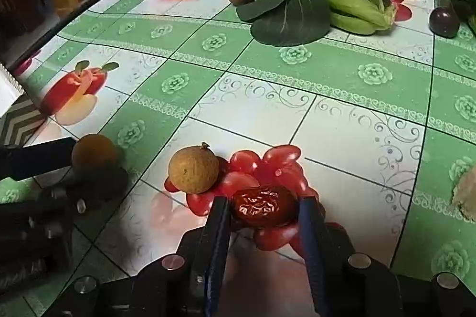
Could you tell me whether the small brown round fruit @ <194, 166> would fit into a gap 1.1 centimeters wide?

no

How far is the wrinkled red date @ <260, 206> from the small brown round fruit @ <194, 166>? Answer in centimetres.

4 centimeters

